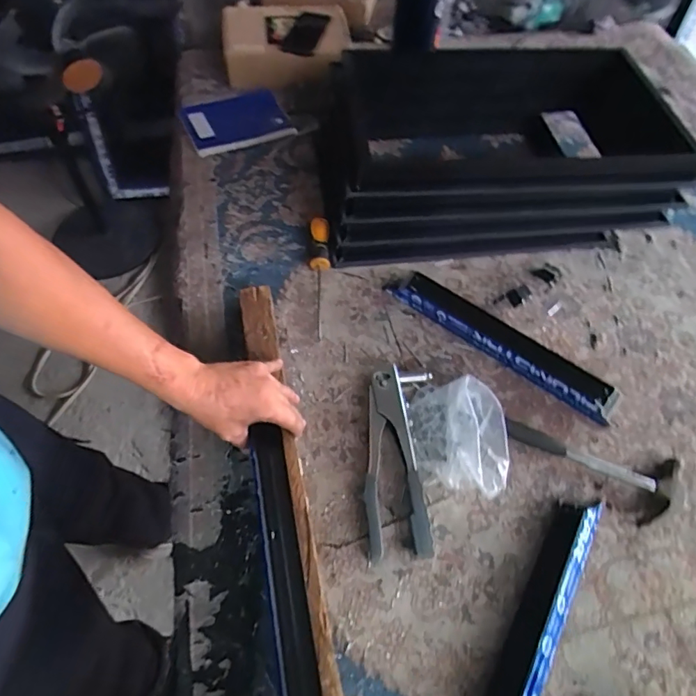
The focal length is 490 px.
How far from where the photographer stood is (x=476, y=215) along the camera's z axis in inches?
30.23

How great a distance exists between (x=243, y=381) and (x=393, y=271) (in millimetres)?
372

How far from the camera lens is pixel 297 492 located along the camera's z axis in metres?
0.557

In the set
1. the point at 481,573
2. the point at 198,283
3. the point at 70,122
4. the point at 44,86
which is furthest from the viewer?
the point at 70,122

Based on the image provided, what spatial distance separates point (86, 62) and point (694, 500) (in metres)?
1.506

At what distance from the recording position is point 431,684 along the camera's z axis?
0.498 meters

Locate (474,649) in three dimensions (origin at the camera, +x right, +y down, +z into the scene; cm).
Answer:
(13.3, 31.6, 51.4)

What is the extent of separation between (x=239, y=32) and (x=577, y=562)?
1.258m

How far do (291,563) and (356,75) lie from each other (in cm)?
85.6

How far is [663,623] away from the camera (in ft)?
1.740

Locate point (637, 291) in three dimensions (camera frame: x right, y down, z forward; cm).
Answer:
(46.2, -8.9, 78.0)

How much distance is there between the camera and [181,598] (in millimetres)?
536

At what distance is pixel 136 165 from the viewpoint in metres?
1.927

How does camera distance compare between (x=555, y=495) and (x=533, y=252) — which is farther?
(x=533, y=252)

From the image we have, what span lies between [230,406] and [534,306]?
0.490 m

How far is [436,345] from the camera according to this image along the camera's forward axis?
72.4cm

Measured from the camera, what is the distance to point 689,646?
52.0cm

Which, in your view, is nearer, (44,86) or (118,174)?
(44,86)

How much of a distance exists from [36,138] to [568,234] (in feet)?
5.962

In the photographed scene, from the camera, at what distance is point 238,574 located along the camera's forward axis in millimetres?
549

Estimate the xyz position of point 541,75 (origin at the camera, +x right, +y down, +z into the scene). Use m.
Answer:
(0.356, -0.503, 0.903)

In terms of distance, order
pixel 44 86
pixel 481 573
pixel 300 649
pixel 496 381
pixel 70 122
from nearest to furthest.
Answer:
pixel 300 649, pixel 481 573, pixel 496 381, pixel 44 86, pixel 70 122

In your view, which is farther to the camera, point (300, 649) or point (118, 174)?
point (118, 174)
